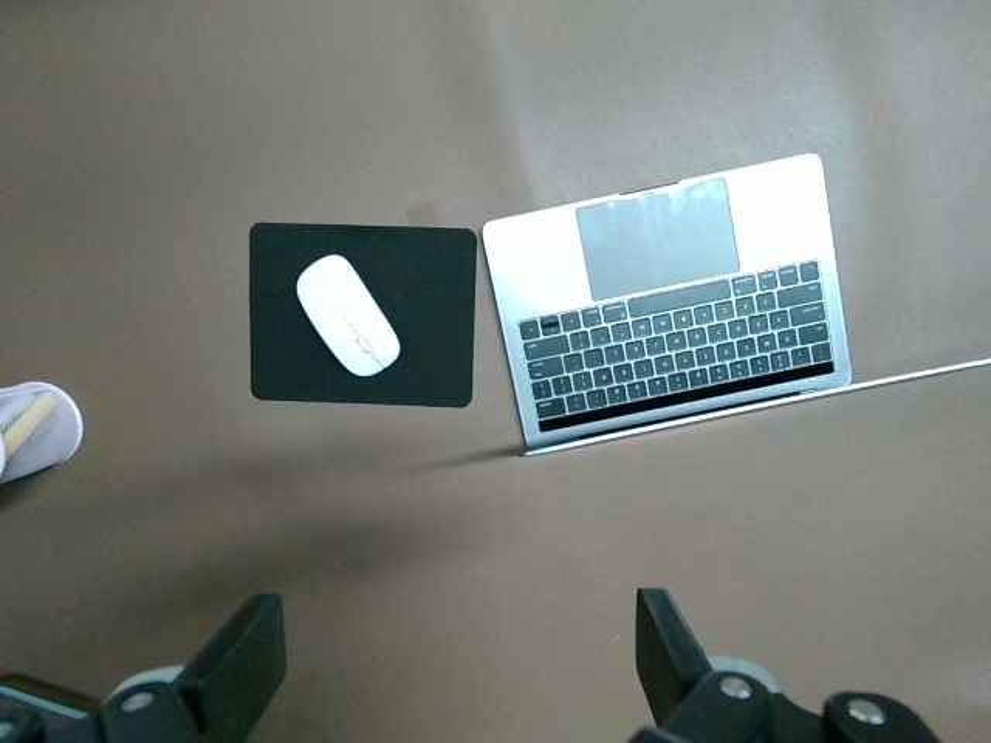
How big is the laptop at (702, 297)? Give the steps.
Physical size ≈ 30.3 cm
Opposite edges: (503, 339), (836, 269)
Apparent size = √((836 − 503)² + (339 − 269)²) = 340 px
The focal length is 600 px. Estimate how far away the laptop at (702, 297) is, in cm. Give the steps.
Distance = focal length × physical size / apparent size = 600 × 30.3 / 340 = 53.5 cm
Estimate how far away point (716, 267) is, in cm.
53.0
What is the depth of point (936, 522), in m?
0.559
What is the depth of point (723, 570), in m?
0.568
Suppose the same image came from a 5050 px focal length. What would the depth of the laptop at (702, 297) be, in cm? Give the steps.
Distance = focal length × physical size / apparent size = 5050 × 30.3 / 340 = 450.0 cm
